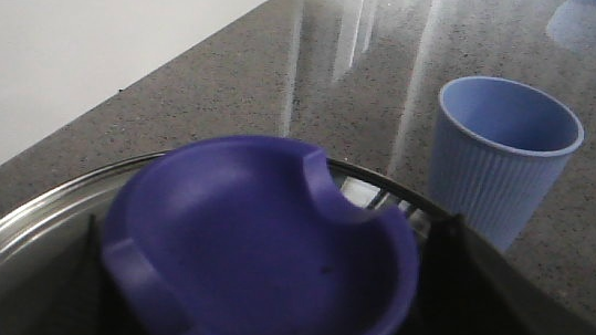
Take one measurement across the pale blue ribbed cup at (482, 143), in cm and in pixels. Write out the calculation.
Physical size: about 7.7 cm
Edges: (438, 113), (549, 189)
Size in pixels = sqrt((549 - 438)^2 + (189 - 113)^2) = 135 px
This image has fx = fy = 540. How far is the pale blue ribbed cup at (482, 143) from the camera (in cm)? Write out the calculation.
Distance from the camera = focal length * physical size / size in pixels = 540 * 7.7 / 135 = 30.8 cm
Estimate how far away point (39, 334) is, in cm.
6.8
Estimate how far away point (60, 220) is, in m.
0.183
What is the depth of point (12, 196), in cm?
36.5
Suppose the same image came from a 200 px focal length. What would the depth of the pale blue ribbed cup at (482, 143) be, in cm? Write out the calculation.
Distance from the camera = focal length * physical size / size in pixels = 200 * 7.7 / 135 = 11.4 cm
